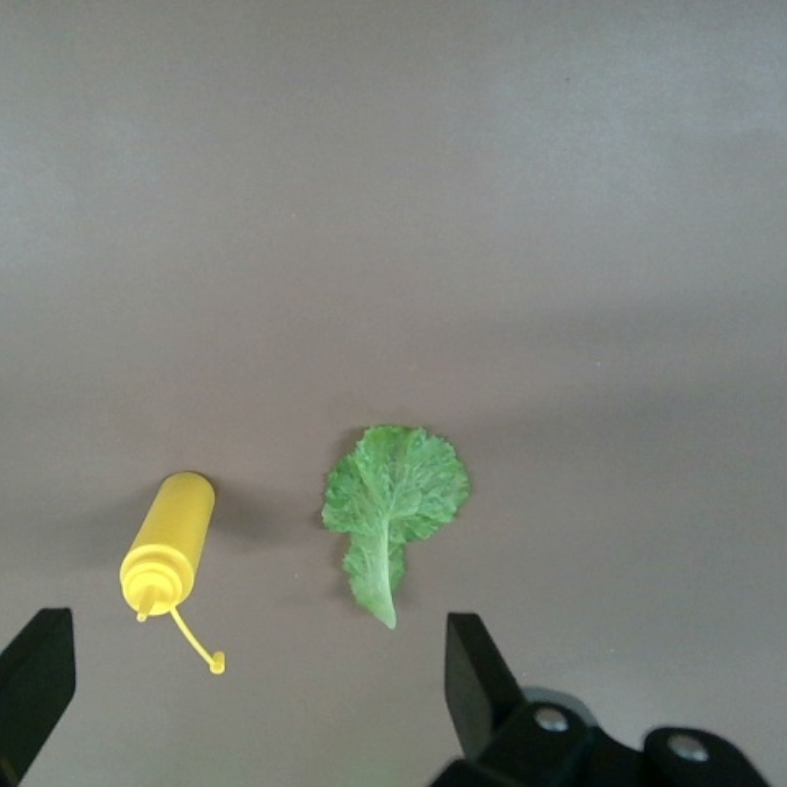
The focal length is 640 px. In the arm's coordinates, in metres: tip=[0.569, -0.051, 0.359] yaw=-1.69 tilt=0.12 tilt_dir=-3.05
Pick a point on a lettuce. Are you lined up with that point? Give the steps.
Lettuce: at (392, 502)
Where the gripper would land: (278, 368)
Offset right in the image ≈ 0.092 m
Offset up in the image ≈ -0.110 m
Image right, in the arm's axes = (cos(yaw), sin(yaw)) = (cos(-1.69), sin(-1.69)) = (-0.119, -0.993)
Image up, in the arm's axes = (-sin(yaw), cos(yaw)) = (0.993, -0.119)
Move = offset right × image right + offset up × image up = 0.092 × (-0.119, -0.993) + (-0.110) × (0.993, -0.119) = (-0.120, -0.078) m
Target = tip + move = (0.569, -0.051) + (-0.120, -0.078) = (0.449, -0.129) m
Length of the move = √((-0.120)² + (-0.078)²) = 0.143 m
Lined up (within 0.02 m)? 0.143 ≥ 0.02, so no
